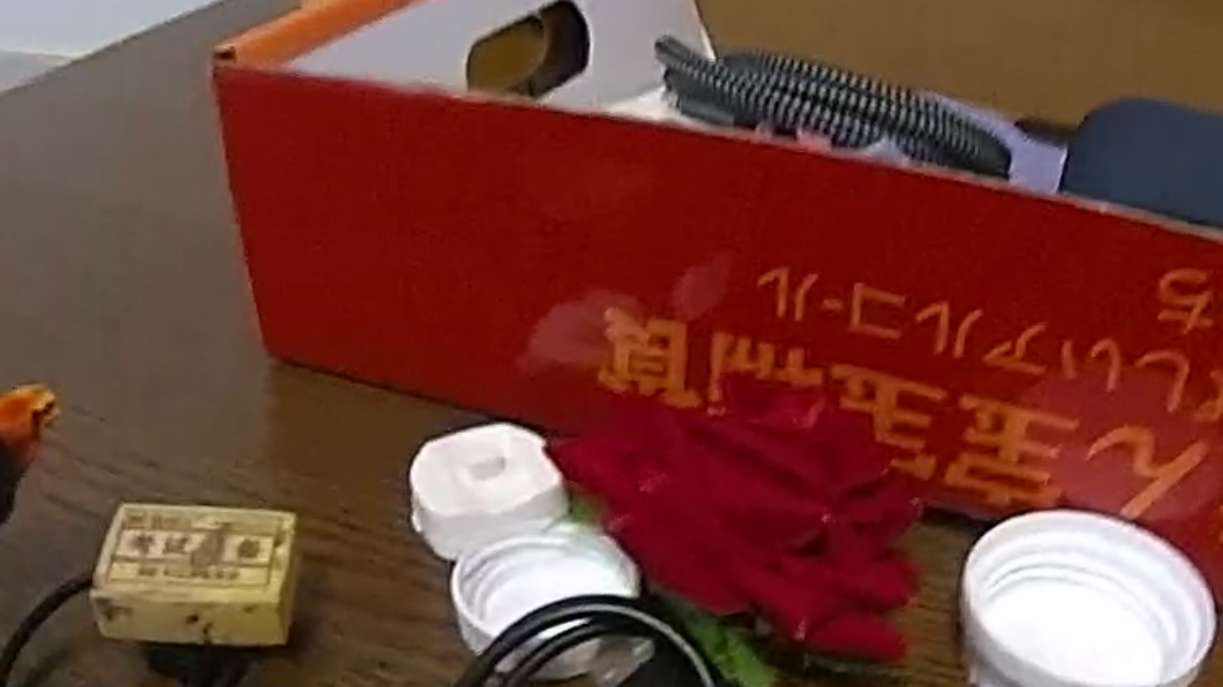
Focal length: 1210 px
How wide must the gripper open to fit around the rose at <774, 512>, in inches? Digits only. 2.0
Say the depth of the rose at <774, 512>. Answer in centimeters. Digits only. 16.8
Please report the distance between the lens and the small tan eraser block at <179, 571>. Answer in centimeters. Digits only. 17.9
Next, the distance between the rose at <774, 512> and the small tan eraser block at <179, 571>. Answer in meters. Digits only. 0.092
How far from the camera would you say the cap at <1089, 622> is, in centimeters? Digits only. 17.2
